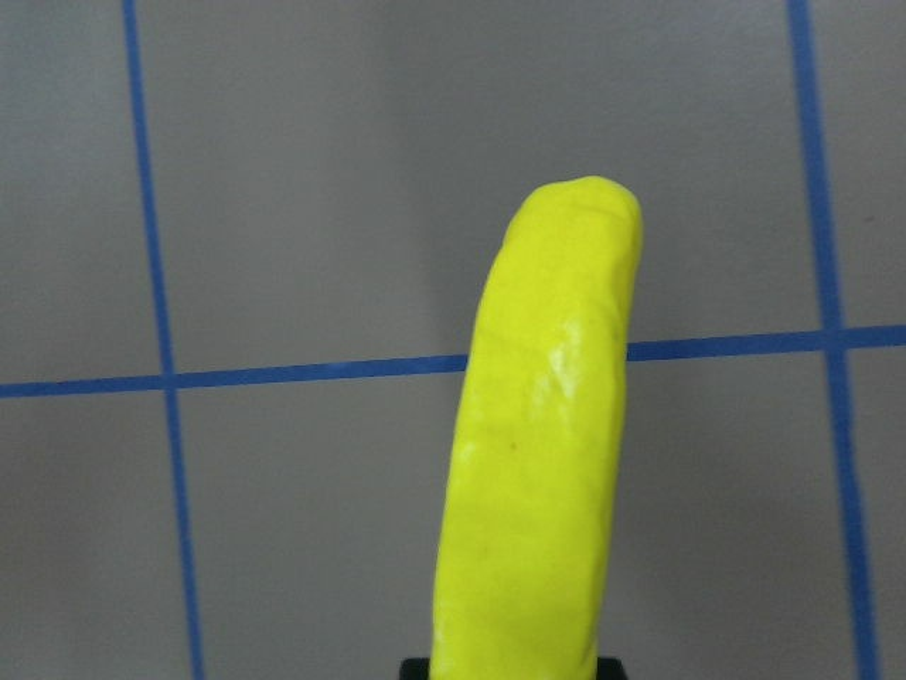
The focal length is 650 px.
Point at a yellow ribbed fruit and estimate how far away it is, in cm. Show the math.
Pixel: (542, 404)
Endpoints: (457, 422), (619, 439)
Apparent size = √((619 - 457)² + (439 - 422)²) = 163 px
Real size ≈ 3.4 cm
Depth = focal length · real size / apparent size = 650 · 3.4 / 163 = 13.6 cm
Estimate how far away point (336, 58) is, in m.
0.400
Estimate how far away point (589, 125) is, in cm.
35.3
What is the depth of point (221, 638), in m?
0.442
